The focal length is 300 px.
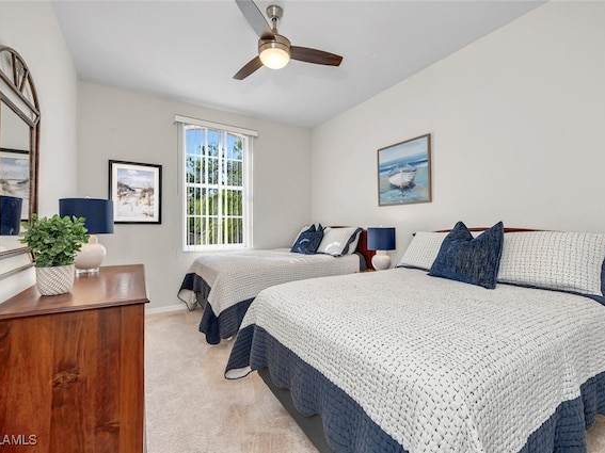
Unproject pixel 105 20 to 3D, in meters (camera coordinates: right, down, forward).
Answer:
(-1.57, -1.64, 2.38)

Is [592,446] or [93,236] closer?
[592,446]

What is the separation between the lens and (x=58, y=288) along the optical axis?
4.07 ft

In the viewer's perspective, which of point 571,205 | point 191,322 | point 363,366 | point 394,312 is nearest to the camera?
point 363,366

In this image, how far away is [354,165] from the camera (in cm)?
406

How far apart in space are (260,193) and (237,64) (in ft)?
6.21

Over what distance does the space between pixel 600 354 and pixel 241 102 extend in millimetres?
4028

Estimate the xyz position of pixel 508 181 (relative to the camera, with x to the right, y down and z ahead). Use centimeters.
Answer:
(169, -37, 242)

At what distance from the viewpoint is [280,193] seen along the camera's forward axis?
4.70 meters

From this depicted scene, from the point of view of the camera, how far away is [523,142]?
2.32 meters

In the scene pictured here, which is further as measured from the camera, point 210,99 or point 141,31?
point 210,99

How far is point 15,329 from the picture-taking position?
97 cm

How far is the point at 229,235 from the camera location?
4.39 m

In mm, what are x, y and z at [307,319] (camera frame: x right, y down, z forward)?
(26, 435, 1390)

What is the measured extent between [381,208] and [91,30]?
3285 millimetres

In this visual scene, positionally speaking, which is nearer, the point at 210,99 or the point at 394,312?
the point at 394,312

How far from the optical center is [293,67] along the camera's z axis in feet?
10.0

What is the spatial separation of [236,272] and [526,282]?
7.23 feet

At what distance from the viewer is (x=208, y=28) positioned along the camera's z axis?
245 centimetres

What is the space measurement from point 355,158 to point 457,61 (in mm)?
1583

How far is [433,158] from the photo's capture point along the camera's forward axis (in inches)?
119

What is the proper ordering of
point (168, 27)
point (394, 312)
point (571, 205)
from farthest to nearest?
point (168, 27)
point (571, 205)
point (394, 312)

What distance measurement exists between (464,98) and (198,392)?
10.7ft
